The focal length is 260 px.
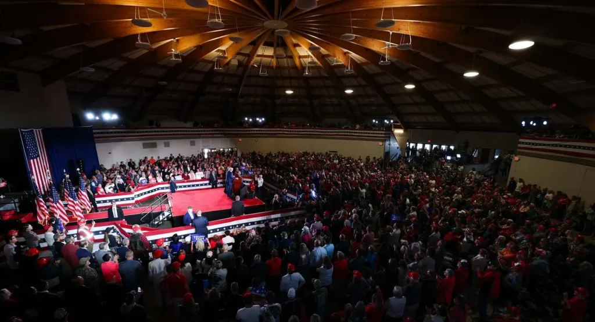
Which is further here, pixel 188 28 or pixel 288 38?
pixel 288 38

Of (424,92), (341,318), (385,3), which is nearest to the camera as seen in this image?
(341,318)

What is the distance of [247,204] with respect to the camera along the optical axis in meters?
13.4

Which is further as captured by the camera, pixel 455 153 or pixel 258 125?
pixel 258 125

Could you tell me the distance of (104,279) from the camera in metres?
5.70

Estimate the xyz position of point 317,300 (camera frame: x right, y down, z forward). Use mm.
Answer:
(373, 2589, 4805)

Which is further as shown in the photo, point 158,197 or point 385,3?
point 158,197

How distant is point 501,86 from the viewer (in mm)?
15664

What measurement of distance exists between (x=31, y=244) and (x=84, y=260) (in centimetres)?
318

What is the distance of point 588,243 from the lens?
30.0 ft

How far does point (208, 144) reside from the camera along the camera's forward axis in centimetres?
2692

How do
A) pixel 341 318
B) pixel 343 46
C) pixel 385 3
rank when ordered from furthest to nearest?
pixel 343 46, pixel 385 3, pixel 341 318

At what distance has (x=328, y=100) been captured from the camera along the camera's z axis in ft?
89.8

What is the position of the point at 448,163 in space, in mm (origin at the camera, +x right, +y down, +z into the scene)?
(12607, 170, 21594)

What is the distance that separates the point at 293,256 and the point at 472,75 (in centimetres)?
923

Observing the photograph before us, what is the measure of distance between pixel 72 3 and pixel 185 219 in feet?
24.8

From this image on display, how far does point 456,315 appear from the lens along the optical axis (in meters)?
4.47

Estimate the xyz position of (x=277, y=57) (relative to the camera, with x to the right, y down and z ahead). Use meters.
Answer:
(-1.47, -7.60, 18.92)

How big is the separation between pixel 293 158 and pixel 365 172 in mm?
6790

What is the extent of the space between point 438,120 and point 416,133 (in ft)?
8.91

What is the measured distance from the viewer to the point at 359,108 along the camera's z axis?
27781 mm

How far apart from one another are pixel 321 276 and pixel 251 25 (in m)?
10.2

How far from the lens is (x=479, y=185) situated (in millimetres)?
14508
